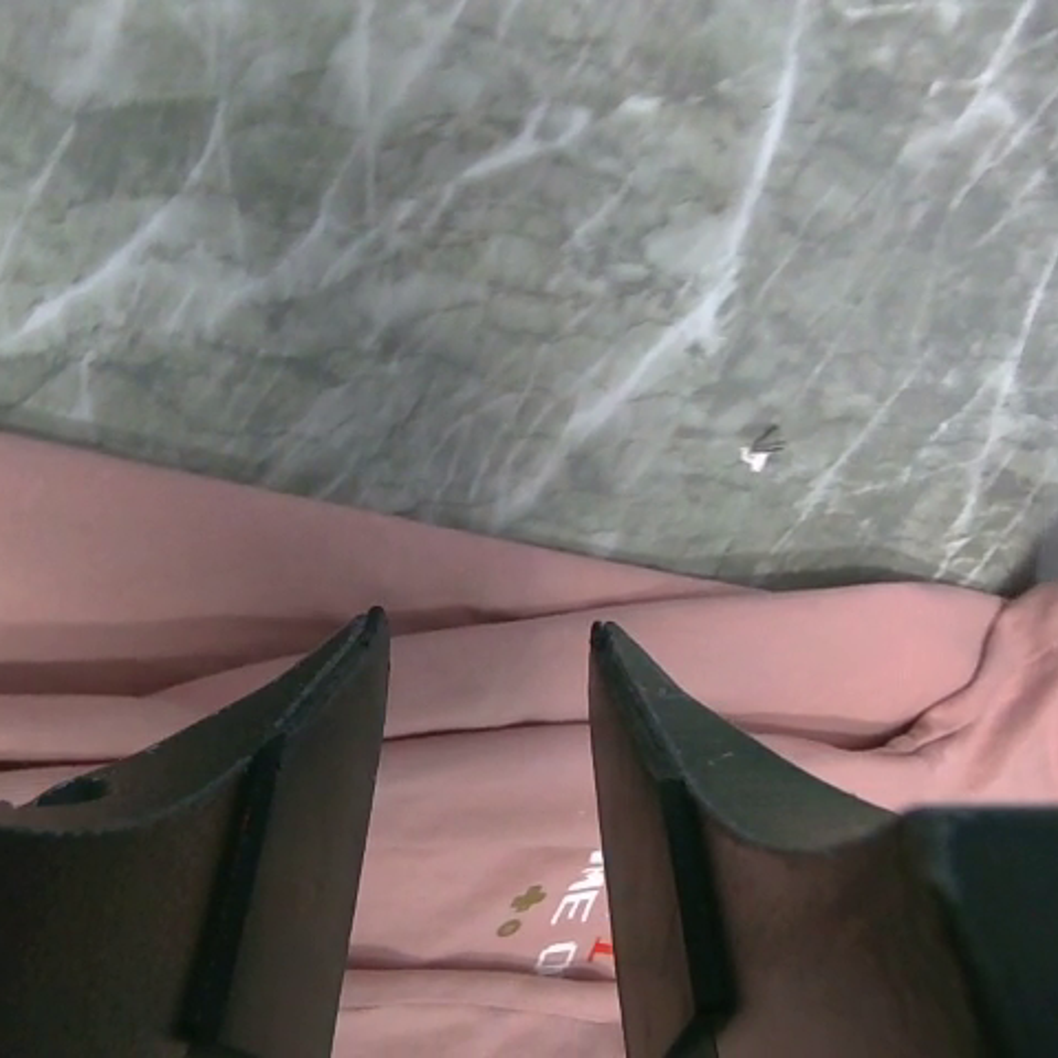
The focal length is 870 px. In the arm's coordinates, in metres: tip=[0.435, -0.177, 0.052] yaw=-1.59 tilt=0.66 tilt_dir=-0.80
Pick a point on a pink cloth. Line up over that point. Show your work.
Pink cloth: pixel (36, 607)
Going straight down, the gripper lands at: (413, 558)
Gap right in the picture ≈ -0.068 m
Gap up in the picture ≈ 0.005 m, after correcting for the viewing angle (in raw pixels, the point is below the landing spot)
Picture right, in the arm's axes = (cos(yaw), sin(yaw)) = (cos(-1.59), sin(-1.59)) = (-0.019, -1.000)
Picture up, in the arm's axes = (-sin(yaw), cos(yaw)) = (1.000, -0.019)
Move = gap right * picture right + gap up * picture up = -0.068 * (-0.019, -1.000) + 0.005 * (1.000, -0.019) = (0.006, 0.068) m
New position = tip + move = (0.435, -0.177) + (0.006, 0.068) = (0.441, -0.109) m
Length of the move = sqrt(0.006^2 + 0.068^2) = 0.068 m
Lined up before moving (within 0.02 m)? 0.068 >= 0.02, so no
